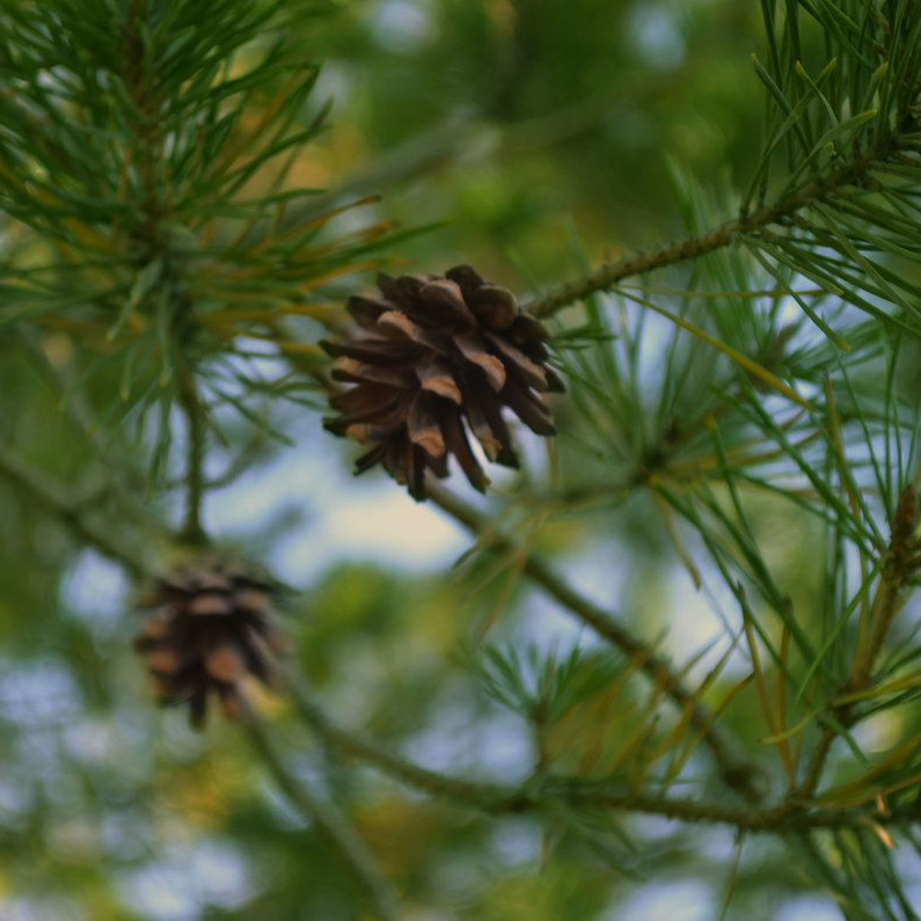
Query: 60 cm: is the pine cone seen at (440, 378) farther than that from the camera?
Result: no
Query: Give me the depth of the yellowing pine needle seen at (725, 351). (Unit: centimeters) Use a full sentence.
Result: The yellowing pine needle seen at (725, 351) is at a depth of 29.6 cm.
Query: I want the one farther from the camera, the spot at (107, 11) or the spot at (689, 415). Use a full sentence.
Result: Of the spot at (107, 11) and the spot at (689, 415), the one with the larger depth is the spot at (689, 415).
Query: How far away from the viewer does the thin branch seen at (707, 238) sit? (Unit: centimeters) Use a full sentence.
Result: The estimated depth of the thin branch seen at (707, 238) from the camera is 29.6 cm.
Query: Give me the range from the camera to the spot at (352, 421). (Unit: centimeters) Use a full sentence.
Result: The camera depth at the spot at (352, 421) is 31.2 cm.
Query: Find the distance between the spot at (175, 665) and the camera. (Unit: centimeters) Use a full sentence.
Result: Seen from the camera, the spot at (175, 665) lies at a depth of 41.5 cm.
Query: Between the yellowing pine needle seen at (725, 351) and the pine cone seen at (440, 378), how far is it? (Unit: centimeters) Use a full sentence.
Result: distance from the pine cone seen at (440, 378) to the yellowing pine needle seen at (725, 351) is roughly 5.4 cm
Query: How far apart are the spot at (689, 415) and the thin branch seen at (707, 238) in real space, point to point? (Unit: centimeters) Use a full sentence.
Result: The distance of the spot at (689, 415) from the thin branch seen at (707, 238) is about 12.0 cm.
